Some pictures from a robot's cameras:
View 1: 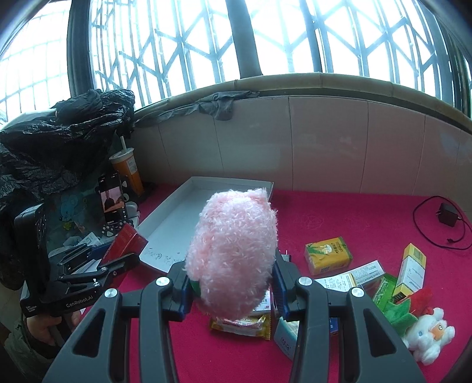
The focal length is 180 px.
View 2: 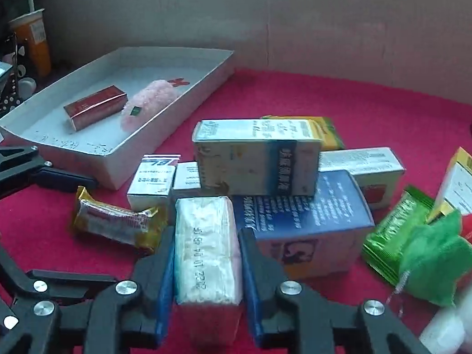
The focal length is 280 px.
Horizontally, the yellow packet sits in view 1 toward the right.
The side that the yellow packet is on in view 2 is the left.
